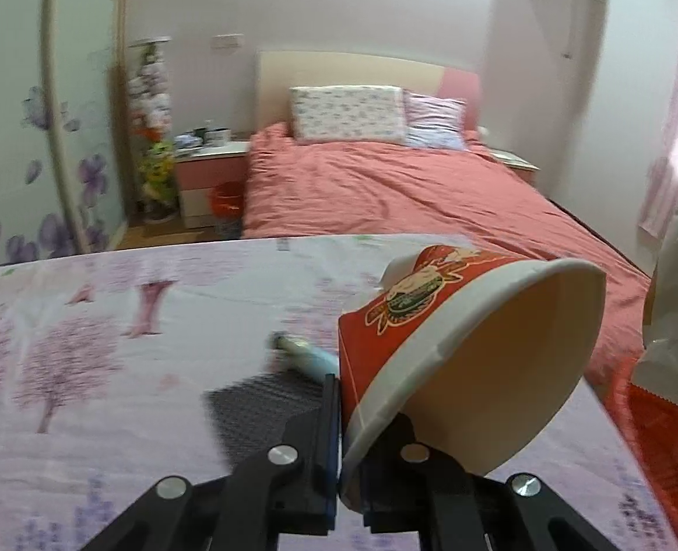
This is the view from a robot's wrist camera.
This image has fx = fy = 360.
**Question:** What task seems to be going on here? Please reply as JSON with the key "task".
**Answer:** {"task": "holding a red and white paper container with a gripper above a cloth-covered table"}

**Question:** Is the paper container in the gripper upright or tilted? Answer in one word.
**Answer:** Tilted

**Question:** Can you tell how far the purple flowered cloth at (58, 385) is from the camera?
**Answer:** Around 24.1cm.

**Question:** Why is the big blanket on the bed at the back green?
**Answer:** It isn't green; it's pinkish red.

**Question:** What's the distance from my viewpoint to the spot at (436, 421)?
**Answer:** Around 13.1cm.

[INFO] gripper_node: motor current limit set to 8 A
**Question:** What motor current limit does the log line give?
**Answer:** The log gives a motor current limit of 8 A.

